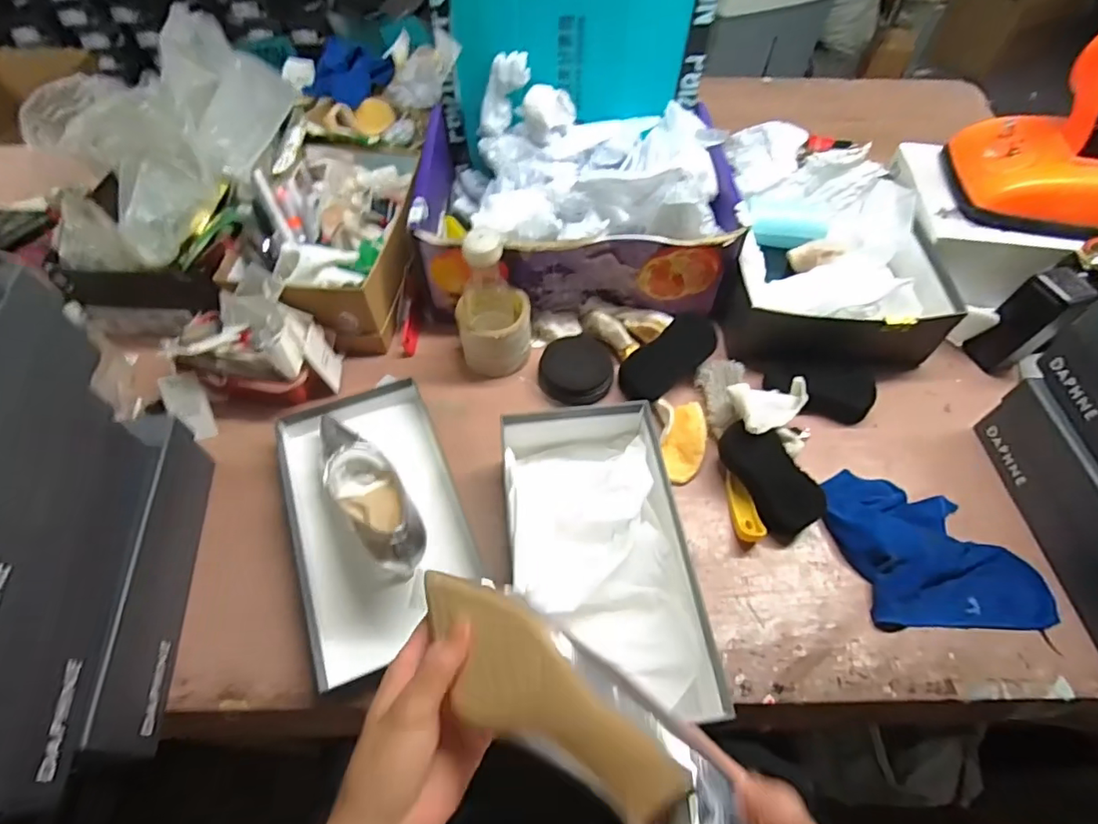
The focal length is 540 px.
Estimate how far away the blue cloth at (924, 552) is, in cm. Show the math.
Opposite edges: (821, 484), (1059, 622)
True size ~ 28.3 cm
Size in the image = sqrt((1059 - 821)**2 + (622 - 484)**2) = 275 px
Depth = focal length * true size / size in the image = 540 * 28.3 / 275 = 55.6 cm
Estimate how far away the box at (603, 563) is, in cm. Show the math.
Opposite edges: (609, 406), (696, 724)
True size ~ 32.0 cm
Size in the image = sqrt((696 - 609)**2 + (724 - 406)**2) = 330 px
Depth = focal length * true size / size in the image = 540 * 32.0 / 330 = 52.4 cm
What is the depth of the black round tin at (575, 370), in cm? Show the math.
Opposite edges: (537, 370), (614, 370)
True size ~ 9.7 cm
Size in the image = 614 - 537 = 77 px
Depth = focal length * true size / size in the image = 540 * 9.7 / 77 = 68.0 cm
